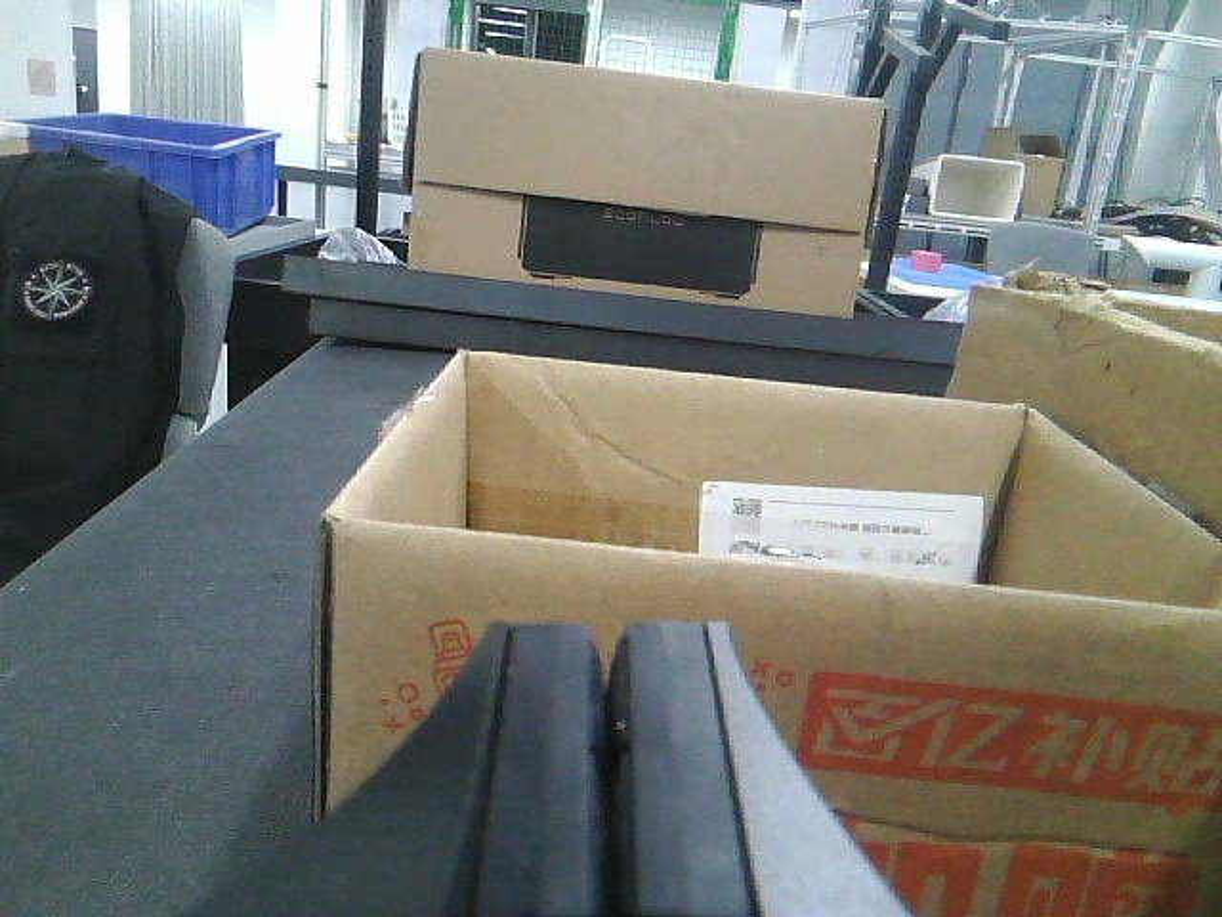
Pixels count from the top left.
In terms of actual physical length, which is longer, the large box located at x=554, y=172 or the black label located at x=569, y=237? large box
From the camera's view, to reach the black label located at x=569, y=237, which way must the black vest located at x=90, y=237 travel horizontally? right
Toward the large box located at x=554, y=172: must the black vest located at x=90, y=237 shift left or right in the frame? right
